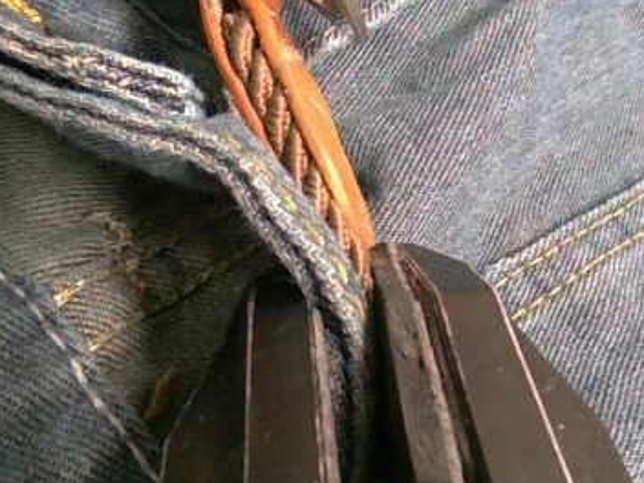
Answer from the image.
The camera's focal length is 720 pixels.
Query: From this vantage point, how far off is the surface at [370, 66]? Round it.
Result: roughly 0.13 meters
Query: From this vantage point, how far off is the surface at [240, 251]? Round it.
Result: roughly 0.10 meters
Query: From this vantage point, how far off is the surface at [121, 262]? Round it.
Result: roughly 0.10 meters
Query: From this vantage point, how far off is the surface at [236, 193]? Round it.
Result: roughly 0.08 meters
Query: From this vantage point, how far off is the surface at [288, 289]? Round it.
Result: roughly 0.08 meters
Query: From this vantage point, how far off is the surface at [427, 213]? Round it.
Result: roughly 0.12 meters
